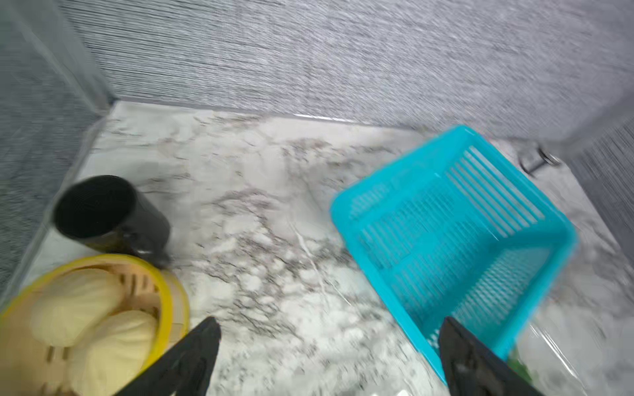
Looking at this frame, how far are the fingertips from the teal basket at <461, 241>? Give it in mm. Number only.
433
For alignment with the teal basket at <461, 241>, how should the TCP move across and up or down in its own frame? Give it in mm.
270 right; 173 down
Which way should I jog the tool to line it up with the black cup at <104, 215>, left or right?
left
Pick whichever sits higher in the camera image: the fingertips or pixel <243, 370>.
the fingertips
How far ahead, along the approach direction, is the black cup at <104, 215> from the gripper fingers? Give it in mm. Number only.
191
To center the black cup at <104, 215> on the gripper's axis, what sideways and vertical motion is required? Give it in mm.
289 left; 60 down
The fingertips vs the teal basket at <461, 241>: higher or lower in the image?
lower
